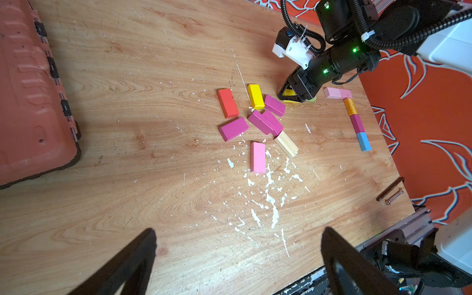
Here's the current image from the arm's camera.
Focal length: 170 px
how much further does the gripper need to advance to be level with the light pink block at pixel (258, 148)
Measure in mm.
249 millimeters
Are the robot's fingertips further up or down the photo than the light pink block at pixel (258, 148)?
down
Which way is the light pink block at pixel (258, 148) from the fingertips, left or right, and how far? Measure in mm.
right: 43 millimeters
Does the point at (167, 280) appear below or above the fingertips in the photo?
below
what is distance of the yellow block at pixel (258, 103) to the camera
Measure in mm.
391 millimeters
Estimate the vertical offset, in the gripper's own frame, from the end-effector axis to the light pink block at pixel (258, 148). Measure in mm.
down: 81 millimeters
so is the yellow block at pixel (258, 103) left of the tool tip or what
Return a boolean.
false
